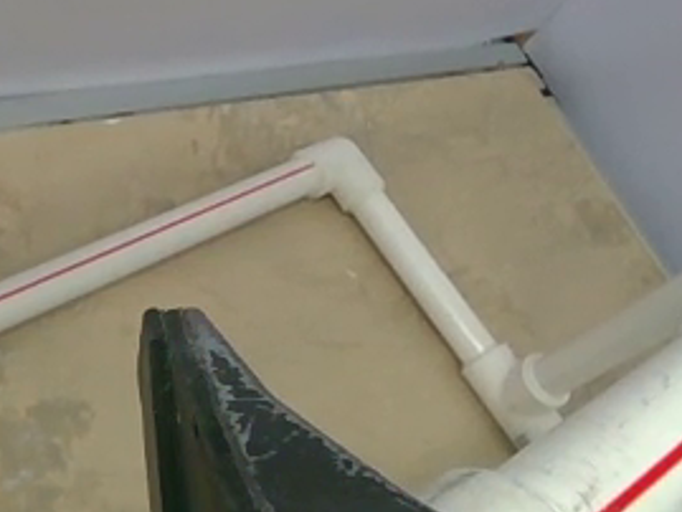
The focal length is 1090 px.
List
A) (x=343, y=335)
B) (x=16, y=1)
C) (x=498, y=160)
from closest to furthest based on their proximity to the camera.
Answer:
(x=16, y=1) < (x=343, y=335) < (x=498, y=160)

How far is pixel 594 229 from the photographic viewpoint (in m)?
0.890

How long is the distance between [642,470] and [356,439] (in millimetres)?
482

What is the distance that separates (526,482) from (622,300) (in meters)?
0.704

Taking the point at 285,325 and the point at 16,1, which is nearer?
the point at 16,1

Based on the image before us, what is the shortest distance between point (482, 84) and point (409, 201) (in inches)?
6.64

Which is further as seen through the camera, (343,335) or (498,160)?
(498,160)

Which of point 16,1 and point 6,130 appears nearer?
point 16,1

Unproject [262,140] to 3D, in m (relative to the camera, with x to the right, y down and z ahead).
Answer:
(-0.056, -0.080, 0.755)

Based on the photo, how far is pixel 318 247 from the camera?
0.730 m

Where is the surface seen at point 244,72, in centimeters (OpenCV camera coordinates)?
(-7.1, -13.3, 78.8)

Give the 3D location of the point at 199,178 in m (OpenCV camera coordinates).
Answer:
(-0.093, -0.050, 0.707)

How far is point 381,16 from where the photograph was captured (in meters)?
0.841

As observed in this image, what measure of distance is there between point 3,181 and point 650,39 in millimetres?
566

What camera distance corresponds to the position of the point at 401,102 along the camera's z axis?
2.790 ft

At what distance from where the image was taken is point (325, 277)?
72.0cm

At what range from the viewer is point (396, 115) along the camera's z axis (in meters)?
0.841

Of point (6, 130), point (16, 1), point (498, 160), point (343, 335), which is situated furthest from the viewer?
point (498, 160)

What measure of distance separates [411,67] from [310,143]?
159 mm

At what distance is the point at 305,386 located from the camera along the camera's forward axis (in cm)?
66.7

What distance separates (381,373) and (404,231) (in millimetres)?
96

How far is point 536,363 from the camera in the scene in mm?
749

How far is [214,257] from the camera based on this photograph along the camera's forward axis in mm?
680
